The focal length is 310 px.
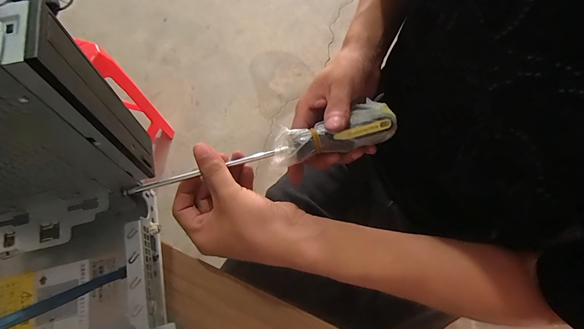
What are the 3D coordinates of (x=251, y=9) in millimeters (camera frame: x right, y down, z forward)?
(-183, -707, 1430)

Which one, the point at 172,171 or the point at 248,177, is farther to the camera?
the point at 172,171

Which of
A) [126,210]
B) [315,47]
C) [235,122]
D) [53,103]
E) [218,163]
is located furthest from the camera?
[315,47]

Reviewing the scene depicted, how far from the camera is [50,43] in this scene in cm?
16.2

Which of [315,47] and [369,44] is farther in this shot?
[315,47]

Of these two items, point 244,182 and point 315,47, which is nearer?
point 244,182

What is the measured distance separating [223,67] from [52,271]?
1115 mm

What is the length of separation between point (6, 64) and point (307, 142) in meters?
0.210

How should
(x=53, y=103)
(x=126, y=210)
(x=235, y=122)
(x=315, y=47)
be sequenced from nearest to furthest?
(x=53, y=103) < (x=126, y=210) < (x=235, y=122) < (x=315, y=47)

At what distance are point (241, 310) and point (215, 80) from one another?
1.112 m

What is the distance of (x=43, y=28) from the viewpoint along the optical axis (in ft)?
0.519

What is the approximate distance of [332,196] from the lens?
0.394 metres

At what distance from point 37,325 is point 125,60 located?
3.785 feet

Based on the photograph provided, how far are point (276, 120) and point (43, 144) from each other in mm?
1059

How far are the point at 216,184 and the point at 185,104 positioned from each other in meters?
1.054

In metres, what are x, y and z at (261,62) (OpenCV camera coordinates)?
(-0.128, -0.427, 1.317)

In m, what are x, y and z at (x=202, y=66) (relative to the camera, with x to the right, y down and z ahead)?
(-0.363, -0.399, 1.278)

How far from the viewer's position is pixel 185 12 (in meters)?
1.382

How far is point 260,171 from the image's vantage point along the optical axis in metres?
1.131

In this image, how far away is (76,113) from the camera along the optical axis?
7.26 inches

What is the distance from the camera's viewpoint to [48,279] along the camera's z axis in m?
0.278

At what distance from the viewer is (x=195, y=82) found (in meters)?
1.242

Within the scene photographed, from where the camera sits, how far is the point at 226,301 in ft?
0.908
